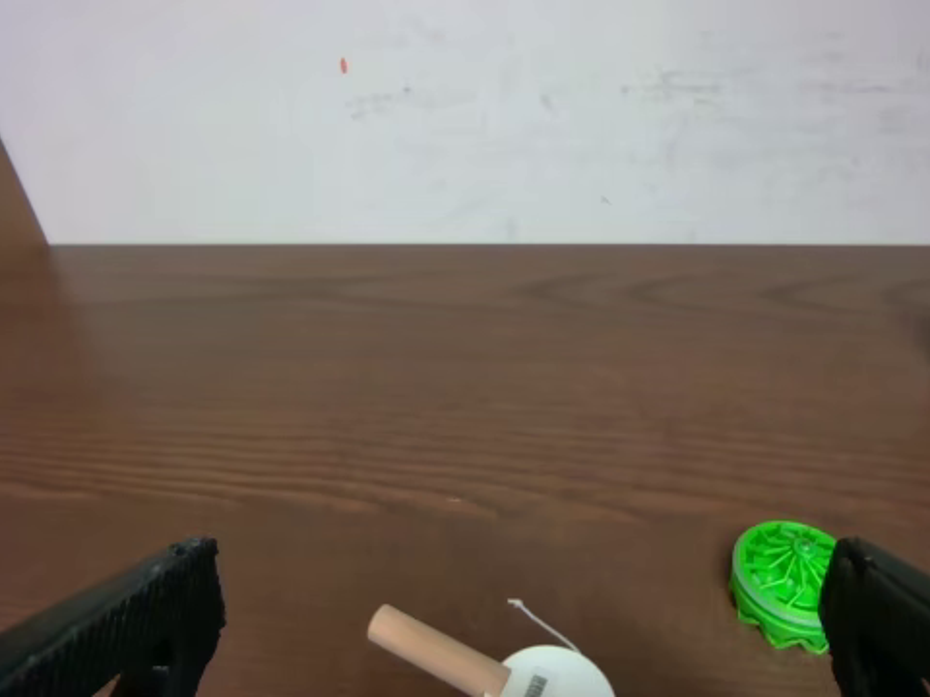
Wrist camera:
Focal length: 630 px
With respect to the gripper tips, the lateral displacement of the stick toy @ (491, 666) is 0.8 centimetres to the left.
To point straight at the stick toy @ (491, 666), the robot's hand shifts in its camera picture down.
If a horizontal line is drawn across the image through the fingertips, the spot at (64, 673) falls below it.
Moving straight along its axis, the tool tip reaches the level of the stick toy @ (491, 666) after 9.1 centimetres.
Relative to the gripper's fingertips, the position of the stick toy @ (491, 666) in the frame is lower.
